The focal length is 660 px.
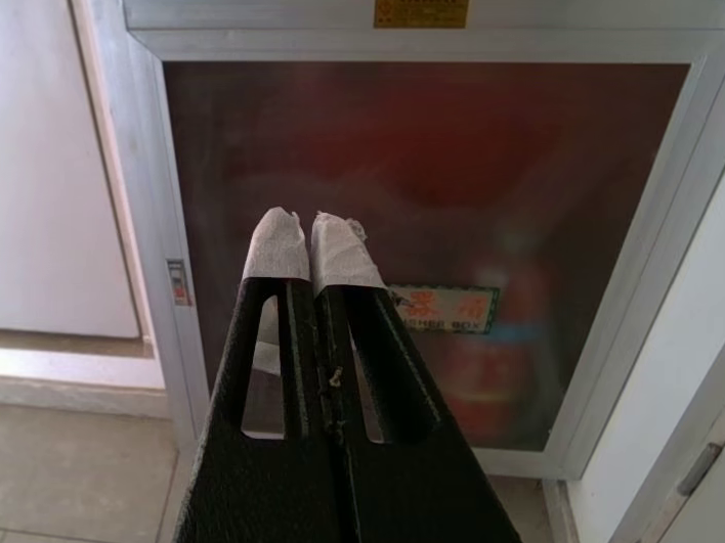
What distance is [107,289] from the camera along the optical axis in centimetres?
124.0

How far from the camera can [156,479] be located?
1.32m

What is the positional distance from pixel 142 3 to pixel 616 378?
32.98 inches

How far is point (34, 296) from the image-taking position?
4.122 ft

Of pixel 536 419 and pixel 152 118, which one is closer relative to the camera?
pixel 152 118

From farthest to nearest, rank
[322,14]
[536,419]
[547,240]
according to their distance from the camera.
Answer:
[536,419]
[547,240]
[322,14]

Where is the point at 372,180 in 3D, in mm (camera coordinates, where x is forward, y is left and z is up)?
(824, -9, 112)

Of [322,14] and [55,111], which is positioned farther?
[55,111]

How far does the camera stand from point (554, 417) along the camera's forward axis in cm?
112.8

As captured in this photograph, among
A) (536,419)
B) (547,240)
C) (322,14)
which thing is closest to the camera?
(322,14)

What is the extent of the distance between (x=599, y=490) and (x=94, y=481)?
3.093ft

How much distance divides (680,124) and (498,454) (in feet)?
2.11

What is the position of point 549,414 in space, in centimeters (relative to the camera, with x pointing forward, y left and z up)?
(112.5, -29.2, -22.9)

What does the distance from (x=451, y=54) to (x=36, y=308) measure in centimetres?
99.2

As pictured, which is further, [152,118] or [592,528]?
[592,528]

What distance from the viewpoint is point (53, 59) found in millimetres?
936

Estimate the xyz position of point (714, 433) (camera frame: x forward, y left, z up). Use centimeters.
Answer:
(88.7, -42.1, -19.7)

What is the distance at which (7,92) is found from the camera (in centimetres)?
96.5

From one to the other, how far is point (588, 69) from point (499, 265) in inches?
10.94

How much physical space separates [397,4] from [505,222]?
312mm

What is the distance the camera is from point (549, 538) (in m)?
1.30

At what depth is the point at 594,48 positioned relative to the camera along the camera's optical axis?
719 millimetres

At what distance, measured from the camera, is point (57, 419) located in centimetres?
139.6
